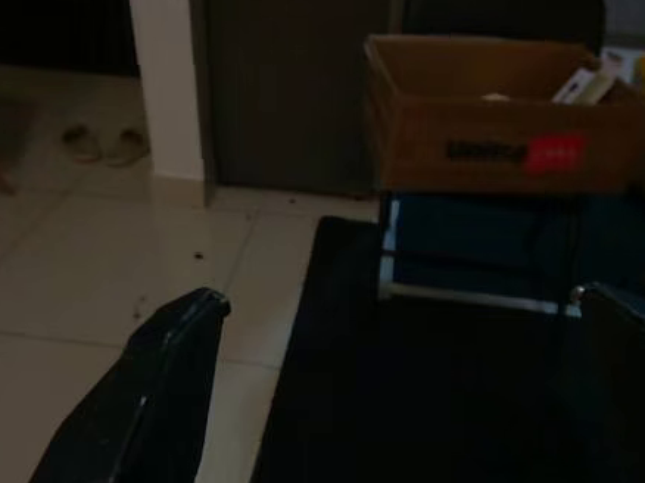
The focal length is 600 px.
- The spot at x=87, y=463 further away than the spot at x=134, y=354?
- No
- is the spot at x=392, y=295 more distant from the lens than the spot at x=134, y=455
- Yes
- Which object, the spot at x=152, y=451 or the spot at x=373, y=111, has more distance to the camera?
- The spot at x=373, y=111
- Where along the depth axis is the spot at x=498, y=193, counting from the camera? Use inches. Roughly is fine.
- 38 in
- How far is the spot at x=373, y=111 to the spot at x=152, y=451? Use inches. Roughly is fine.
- 39 in
